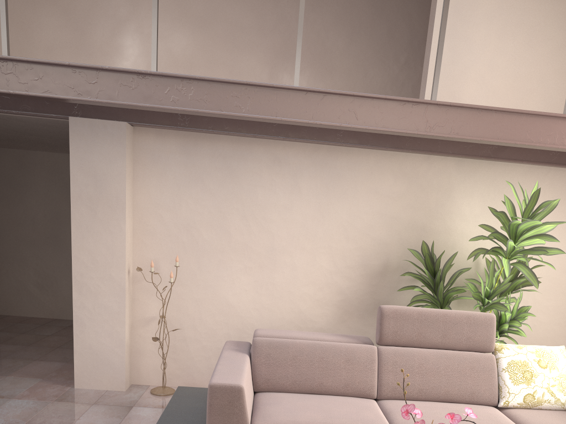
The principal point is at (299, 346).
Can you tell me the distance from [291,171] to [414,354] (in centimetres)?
174

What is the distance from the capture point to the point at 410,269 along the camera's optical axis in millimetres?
4100

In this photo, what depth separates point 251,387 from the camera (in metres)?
3.00

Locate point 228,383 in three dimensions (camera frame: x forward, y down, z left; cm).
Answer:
(256, 19, 37)

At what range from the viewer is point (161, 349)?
415 centimetres

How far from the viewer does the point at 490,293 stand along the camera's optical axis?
135 inches

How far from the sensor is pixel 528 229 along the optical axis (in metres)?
3.44

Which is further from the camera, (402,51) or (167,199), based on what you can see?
(402,51)

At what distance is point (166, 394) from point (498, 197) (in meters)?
3.08

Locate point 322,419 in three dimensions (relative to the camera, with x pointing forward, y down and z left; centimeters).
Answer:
(272, 40, -12)

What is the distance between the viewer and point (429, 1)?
5.27 m

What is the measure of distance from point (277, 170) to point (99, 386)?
221 cm

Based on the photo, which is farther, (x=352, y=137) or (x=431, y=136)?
(x=352, y=137)

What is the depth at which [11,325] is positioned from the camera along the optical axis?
19.3 ft

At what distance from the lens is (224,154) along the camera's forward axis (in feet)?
12.5

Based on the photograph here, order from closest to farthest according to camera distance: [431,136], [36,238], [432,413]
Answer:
[432,413], [431,136], [36,238]

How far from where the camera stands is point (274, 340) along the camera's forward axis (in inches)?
125

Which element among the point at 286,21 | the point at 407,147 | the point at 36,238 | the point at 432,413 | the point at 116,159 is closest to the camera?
the point at 432,413

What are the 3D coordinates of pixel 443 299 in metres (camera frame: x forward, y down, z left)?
(3.75, -0.35, -1.07)

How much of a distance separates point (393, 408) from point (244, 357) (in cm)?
95

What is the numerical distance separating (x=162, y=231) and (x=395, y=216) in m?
1.85

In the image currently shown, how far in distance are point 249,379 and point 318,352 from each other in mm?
497

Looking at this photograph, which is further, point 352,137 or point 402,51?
point 402,51
